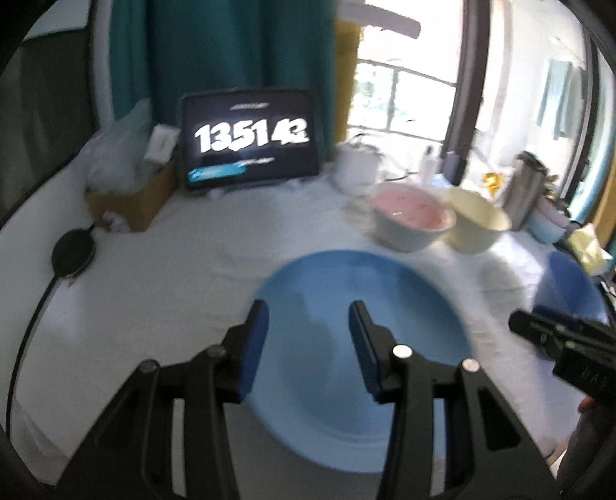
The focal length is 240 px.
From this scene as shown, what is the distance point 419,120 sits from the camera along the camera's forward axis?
176.3 cm

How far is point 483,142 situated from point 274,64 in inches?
91.36

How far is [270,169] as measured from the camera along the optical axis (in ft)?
1.261

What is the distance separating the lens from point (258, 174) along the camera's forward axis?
0.380m

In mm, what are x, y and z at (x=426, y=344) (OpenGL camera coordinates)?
(113, -89, -188)

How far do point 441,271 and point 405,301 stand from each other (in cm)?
10.1

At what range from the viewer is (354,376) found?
16.7cm

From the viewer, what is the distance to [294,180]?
1.303 feet

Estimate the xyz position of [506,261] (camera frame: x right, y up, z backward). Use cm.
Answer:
(34.4, -2.2, -29.5)

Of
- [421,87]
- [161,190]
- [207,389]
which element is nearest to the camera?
[207,389]

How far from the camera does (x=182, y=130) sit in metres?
0.318

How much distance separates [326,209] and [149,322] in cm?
28.7

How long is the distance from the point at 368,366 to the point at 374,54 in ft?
7.036

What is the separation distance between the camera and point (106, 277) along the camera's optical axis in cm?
22.2

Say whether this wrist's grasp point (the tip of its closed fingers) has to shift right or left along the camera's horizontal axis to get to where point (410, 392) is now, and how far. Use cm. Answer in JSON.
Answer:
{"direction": "right", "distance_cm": 3.2}

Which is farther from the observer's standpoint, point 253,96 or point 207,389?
point 253,96

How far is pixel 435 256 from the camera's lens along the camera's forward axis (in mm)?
297

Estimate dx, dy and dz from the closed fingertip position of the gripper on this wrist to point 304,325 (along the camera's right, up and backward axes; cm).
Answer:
(-0.1, -2.9, -5.9)

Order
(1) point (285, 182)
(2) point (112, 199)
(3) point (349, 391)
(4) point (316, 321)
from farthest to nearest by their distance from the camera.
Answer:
(1) point (285, 182) → (2) point (112, 199) → (4) point (316, 321) → (3) point (349, 391)

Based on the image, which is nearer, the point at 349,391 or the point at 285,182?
the point at 349,391

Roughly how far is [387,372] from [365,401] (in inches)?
4.41

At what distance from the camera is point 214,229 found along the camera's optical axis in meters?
0.304

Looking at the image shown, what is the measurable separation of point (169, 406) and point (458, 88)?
775 mm

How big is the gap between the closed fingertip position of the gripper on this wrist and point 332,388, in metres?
0.080

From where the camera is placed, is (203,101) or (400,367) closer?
(400,367)

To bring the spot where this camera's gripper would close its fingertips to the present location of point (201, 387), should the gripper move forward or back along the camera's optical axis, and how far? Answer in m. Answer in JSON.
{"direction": "back", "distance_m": 0.072}

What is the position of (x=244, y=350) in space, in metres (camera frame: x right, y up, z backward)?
(-0.022, -0.037, -0.078)
